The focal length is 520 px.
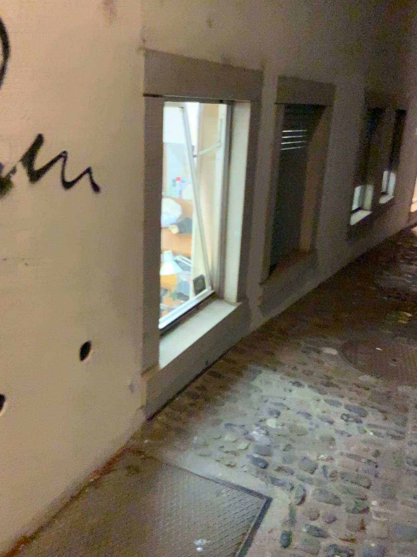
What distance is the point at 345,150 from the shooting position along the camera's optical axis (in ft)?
15.5

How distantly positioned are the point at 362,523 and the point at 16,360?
134 centimetres

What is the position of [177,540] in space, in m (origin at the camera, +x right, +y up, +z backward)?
(-0.10, -0.85, -1.70)

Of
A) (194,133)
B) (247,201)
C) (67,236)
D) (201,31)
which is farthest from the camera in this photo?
(247,201)

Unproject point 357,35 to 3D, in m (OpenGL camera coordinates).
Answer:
(1.31, 2.13, -4.53)

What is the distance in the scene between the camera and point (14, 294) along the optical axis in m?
1.50

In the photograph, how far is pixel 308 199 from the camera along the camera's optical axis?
14.3ft

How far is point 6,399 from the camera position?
5.05ft

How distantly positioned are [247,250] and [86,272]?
165 cm

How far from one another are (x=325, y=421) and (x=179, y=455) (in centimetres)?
80

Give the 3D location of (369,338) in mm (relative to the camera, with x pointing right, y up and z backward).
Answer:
(1157, -430, -3724)

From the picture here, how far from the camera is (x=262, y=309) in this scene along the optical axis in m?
3.69

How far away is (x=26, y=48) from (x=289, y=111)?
2.64 metres

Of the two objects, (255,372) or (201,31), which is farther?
(255,372)

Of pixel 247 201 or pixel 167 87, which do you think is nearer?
pixel 167 87

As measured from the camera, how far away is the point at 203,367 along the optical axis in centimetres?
294

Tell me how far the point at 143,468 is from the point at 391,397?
1.51 meters

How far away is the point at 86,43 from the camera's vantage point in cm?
158

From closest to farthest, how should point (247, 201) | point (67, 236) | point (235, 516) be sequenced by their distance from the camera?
1. point (67, 236)
2. point (235, 516)
3. point (247, 201)

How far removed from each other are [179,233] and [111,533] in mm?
1856

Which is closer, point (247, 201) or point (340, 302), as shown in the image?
point (247, 201)

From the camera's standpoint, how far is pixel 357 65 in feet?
15.2

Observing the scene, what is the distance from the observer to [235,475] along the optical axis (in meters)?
2.08
